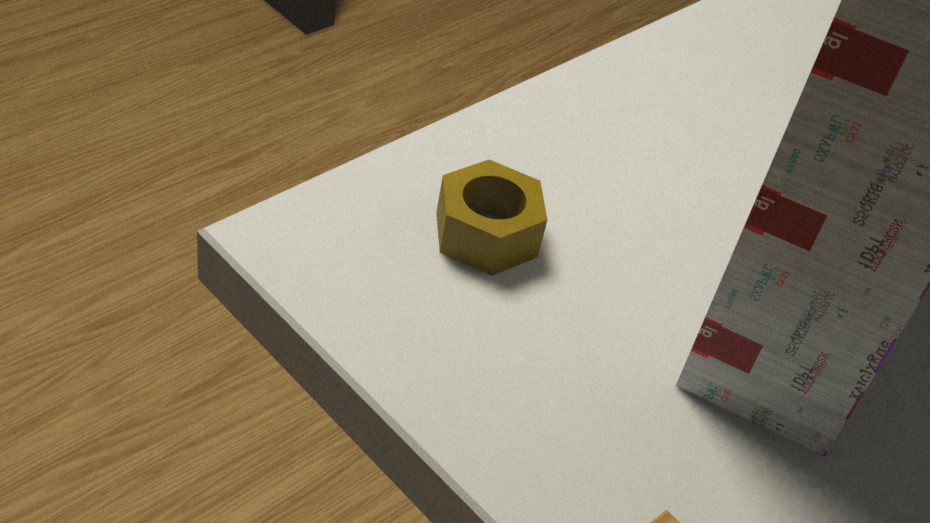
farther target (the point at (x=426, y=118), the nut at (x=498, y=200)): point at (x=426, y=118)
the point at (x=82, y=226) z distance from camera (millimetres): 1359
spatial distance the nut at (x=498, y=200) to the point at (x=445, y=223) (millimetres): 34
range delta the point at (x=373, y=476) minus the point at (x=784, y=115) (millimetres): 630
